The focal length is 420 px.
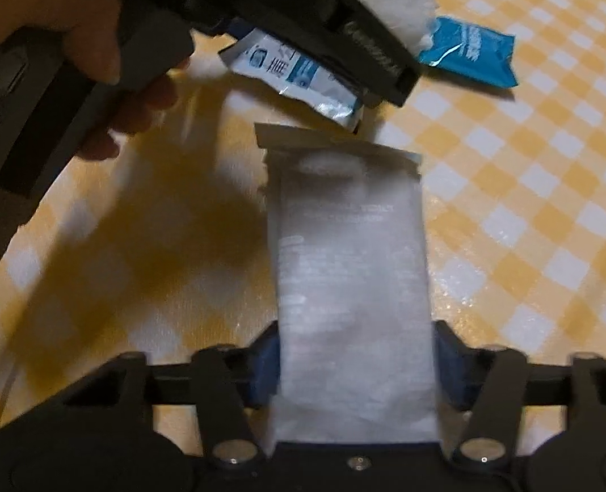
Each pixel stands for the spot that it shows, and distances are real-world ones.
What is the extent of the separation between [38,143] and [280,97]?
151mm

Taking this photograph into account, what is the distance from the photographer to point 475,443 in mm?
55

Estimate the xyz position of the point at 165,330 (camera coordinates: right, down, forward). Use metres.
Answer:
(-0.062, 0.038, 0.180)

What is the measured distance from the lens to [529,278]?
7.01 inches

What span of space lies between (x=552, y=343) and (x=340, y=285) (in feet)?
0.355

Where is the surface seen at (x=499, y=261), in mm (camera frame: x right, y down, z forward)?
(93, 8, 185)

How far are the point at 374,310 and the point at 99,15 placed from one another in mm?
118

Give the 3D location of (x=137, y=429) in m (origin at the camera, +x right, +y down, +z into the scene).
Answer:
(-0.028, 0.030, 0.062)

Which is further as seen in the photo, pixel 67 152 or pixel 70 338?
pixel 70 338

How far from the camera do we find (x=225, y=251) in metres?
0.196

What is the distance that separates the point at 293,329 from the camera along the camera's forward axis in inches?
4.96

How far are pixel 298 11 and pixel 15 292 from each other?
0.649 feet

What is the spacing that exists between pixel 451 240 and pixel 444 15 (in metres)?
0.187

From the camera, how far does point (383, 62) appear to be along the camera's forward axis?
0.135m

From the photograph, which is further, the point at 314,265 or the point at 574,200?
the point at 574,200

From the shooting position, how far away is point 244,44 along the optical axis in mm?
221

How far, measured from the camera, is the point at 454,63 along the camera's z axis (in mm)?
229

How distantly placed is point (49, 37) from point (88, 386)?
90 mm

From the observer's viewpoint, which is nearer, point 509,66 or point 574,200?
point 574,200

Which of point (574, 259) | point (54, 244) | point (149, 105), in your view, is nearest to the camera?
point (149, 105)

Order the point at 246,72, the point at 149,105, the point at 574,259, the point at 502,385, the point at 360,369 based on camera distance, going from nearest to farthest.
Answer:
the point at 502,385, the point at 360,369, the point at 149,105, the point at 574,259, the point at 246,72

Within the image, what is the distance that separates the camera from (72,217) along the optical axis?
0.680 feet

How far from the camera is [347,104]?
0.202 metres
